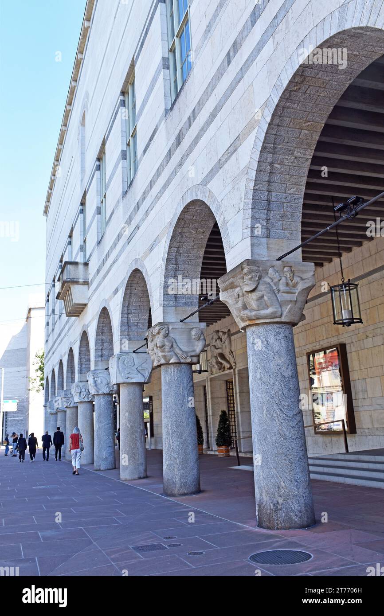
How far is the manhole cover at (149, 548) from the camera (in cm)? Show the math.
Endpoints: (134, 550), (165, 546)
Actual size ~ 34.3 cm
Size in the image = sqrt((165 - 134)**2 + (550 - 546)**2) = 31 px
Focal length ~ 530 px
Depth = focal length * actual size / size in the image = 530 * 34.3 / 31 = 586.4 cm
